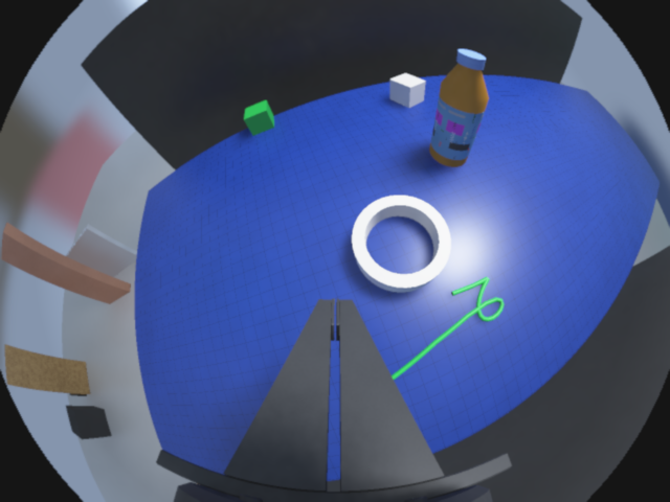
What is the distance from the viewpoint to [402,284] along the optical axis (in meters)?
0.19

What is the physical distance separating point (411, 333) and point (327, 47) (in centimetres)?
61.3

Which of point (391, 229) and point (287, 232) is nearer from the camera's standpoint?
point (391, 229)

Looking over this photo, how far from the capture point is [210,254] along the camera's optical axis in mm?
272

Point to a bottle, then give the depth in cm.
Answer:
(460, 110), 17.7 cm

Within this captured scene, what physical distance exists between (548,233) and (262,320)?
383mm

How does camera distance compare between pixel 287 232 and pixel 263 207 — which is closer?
pixel 287 232

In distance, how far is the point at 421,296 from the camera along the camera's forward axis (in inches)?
8.21

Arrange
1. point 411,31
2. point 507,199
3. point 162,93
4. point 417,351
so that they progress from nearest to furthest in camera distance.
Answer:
point 417,351 → point 507,199 → point 162,93 → point 411,31

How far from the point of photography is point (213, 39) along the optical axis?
26.5 cm

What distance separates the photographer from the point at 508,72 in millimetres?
475

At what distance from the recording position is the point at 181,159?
1.671 feet

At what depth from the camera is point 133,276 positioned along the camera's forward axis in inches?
47.43

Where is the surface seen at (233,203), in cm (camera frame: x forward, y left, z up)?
(29.8, 14.9, 7.0)

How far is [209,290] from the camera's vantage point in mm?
252

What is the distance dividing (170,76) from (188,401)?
0.64 m

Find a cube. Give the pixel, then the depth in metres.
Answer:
[259, 117], 0.324 metres

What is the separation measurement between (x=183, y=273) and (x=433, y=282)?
0.33 metres

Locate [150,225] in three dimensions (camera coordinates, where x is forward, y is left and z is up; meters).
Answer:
(0.331, 0.369, 0.051)
